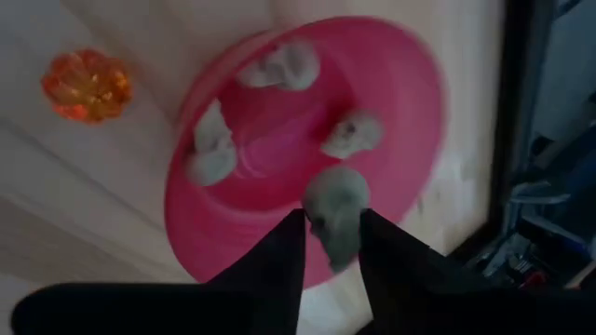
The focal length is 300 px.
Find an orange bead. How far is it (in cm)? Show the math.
Pixel: (86, 83)
Edges: (77, 51), (95, 123)
Span in pixels = sqrt((95 - 77)^2 + (123 - 51)^2) = 74 px
True span: about 2.2 cm
Distance = focal length * true span / span in pixels = 300 * 2.2 / 74 = 8.9 cm
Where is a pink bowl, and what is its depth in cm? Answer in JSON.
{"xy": [379, 77], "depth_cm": 12.8}
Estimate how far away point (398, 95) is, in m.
0.131
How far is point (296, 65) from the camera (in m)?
0.110
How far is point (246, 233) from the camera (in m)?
0.149
